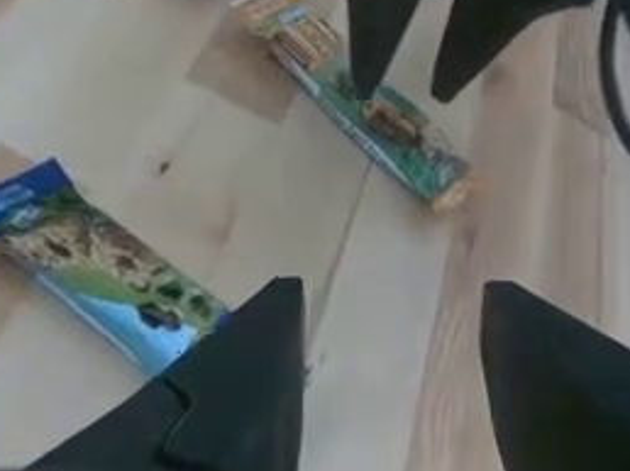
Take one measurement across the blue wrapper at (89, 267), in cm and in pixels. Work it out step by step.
True size ≈ 2.9 cm
Edge pixels: (63, 298), (124, 228)
Size in the image = √((124 − 63)² + (298 − 228)²) = 93 px
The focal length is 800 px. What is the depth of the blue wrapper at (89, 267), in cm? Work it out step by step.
Depth = focal length × true size ÷ size in the image = 800 × 2.9 ÷ 93 = 24.9 cm
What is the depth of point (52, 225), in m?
0.255
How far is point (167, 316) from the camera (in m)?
0.253
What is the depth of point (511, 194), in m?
0.384
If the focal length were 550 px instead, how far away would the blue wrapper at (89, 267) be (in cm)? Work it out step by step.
Depth = focal length × true size ÷ size in the image = 550 × 2.9 ÷ 93 = 17.2 cm
